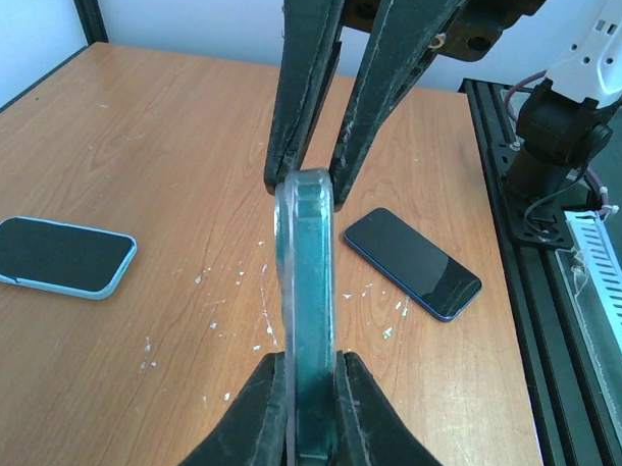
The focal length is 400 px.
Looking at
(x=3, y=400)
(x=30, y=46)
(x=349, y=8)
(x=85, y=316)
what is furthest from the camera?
(x=30, y=46)

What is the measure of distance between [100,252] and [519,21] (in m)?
0.730

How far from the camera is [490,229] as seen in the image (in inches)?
19.08

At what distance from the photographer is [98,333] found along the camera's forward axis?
355 millimetres

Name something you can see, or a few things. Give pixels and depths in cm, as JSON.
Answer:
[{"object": "pale case", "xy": [53, 255], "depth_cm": 39.4}, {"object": "cased phone", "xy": [311, 261], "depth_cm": 8.3}]

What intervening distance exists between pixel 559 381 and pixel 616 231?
247mm

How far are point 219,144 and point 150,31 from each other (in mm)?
386

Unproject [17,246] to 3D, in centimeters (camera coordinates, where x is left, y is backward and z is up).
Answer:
(29.9, -39.8, -1.4)

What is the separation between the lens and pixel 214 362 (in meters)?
0.346

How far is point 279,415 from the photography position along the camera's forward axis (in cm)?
6.8

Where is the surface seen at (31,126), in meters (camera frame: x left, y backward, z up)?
(0.398, -0.554, 0.151)

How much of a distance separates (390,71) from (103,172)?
50.0 cm

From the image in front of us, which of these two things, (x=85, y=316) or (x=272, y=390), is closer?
(x=272, y=390)

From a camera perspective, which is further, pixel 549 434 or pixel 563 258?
pixel 563 258

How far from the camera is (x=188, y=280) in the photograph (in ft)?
1.316

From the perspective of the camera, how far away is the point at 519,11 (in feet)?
0.433

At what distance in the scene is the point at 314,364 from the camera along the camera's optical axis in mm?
81

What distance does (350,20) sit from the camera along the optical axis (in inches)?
5.59
